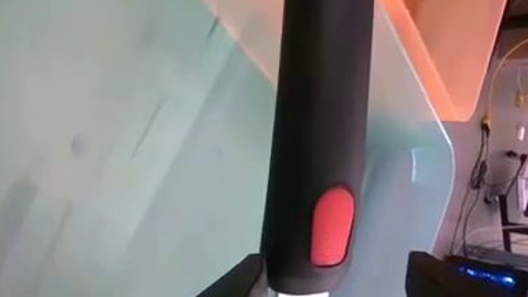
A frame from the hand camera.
The red end-dot, length end to end?

About 1.9cm.

Report the depth value at the red end-dot.

About 10.2cm.

